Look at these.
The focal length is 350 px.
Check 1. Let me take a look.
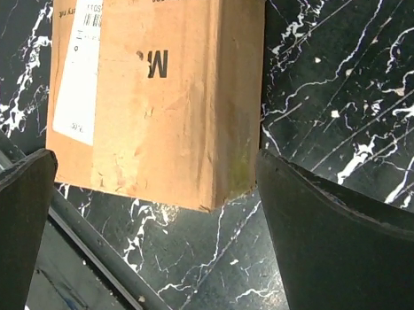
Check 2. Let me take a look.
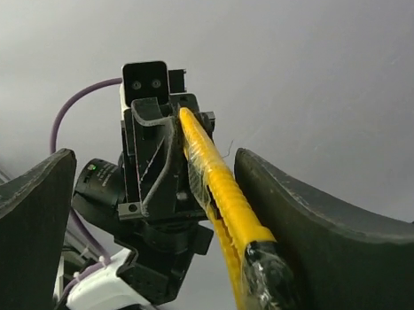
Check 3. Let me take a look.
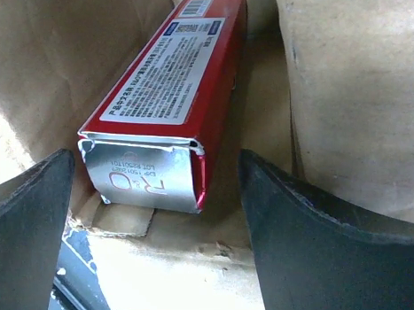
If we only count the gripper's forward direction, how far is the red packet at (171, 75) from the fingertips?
4.3 centimetres
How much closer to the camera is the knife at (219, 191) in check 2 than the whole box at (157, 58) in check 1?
14.9 centimetres
